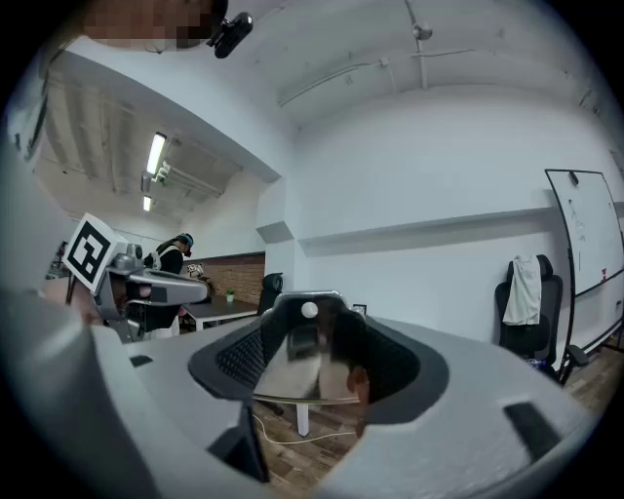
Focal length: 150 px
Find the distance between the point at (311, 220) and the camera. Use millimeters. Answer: 1364 mm.
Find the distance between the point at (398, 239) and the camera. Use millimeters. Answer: 1093 mm.
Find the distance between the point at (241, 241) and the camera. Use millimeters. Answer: 1983 mm.
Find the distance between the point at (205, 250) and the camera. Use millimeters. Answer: 2677 mm.
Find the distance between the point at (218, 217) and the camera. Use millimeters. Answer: 2610 mm.
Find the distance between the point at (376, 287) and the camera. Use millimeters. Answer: 1109 mm.
